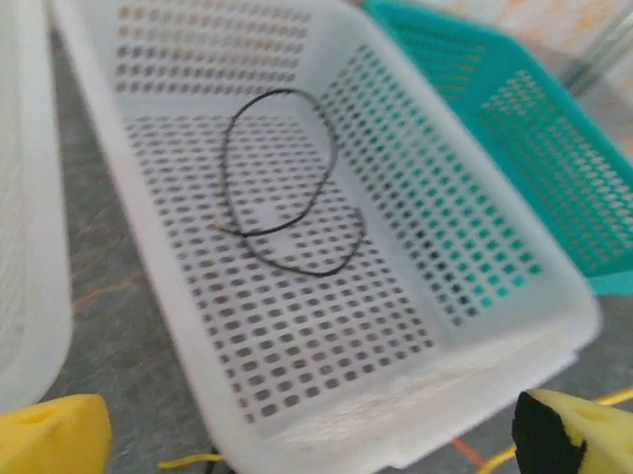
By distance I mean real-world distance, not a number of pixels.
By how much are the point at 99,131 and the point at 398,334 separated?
0.796ft

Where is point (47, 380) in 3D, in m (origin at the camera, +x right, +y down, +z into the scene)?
(-0.085, 0.046, 0.143)

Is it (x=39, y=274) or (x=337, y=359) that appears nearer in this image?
(x=39, y=274)

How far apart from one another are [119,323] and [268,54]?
0.274 m

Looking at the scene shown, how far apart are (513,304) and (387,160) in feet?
0.493

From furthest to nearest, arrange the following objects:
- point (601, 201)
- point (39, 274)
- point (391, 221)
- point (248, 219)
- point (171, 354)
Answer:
point (601, 201) > point (391, 221) > point (248, 219) > point (171, 354) > point (39, 274)

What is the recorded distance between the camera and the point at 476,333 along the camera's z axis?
341mm

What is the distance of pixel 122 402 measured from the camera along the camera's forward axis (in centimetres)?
24.5

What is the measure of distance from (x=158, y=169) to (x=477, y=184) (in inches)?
9.20

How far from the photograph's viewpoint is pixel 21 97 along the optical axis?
0.672 ft

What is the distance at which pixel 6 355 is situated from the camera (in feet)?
0.550

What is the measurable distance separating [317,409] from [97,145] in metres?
0.245

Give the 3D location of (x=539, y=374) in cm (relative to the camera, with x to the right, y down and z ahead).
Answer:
(11.2, 6.9, 23.4)

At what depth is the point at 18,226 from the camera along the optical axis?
18.2cm

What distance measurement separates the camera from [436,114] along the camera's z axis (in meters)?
0.364

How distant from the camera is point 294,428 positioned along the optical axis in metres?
0.264

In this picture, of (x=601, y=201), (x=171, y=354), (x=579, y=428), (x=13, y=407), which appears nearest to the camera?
(x=579, y=428)

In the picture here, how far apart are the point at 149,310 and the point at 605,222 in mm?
474

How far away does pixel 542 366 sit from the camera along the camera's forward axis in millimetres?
238

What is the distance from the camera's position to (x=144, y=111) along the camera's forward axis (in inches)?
14.72

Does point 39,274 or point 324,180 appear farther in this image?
point 324,180

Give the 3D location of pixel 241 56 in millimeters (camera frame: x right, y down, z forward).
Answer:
(-66, -159, 407)

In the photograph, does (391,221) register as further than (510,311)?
Yes
